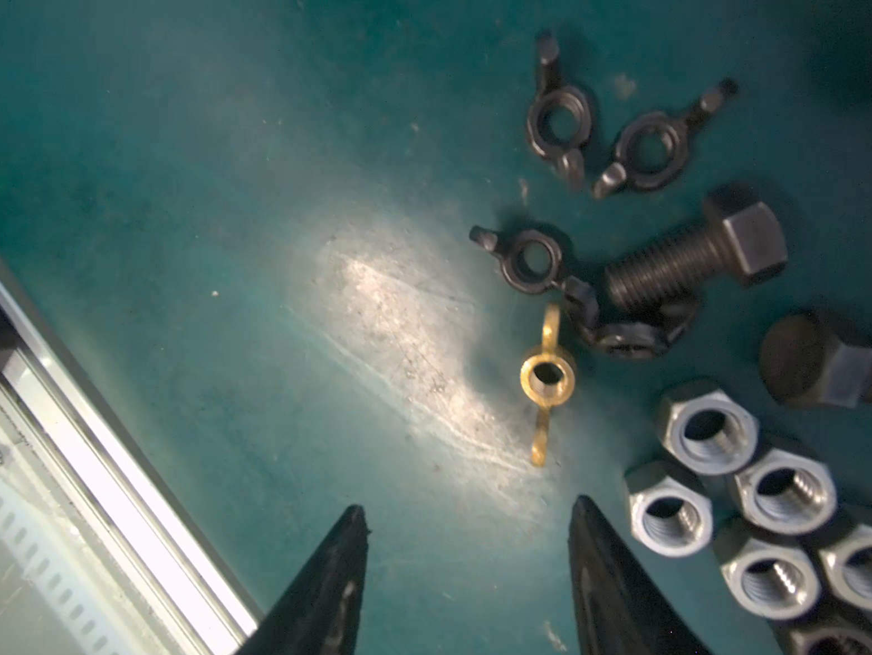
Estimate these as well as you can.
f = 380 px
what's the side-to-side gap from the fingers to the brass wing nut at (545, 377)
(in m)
0.028 meters to the right

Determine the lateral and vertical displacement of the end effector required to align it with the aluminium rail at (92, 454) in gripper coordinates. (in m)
0.193 meters to the left, then 0.056 meters down

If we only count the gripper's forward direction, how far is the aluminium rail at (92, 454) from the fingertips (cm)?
8.4 centimeters

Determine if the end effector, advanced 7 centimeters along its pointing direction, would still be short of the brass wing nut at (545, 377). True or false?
false

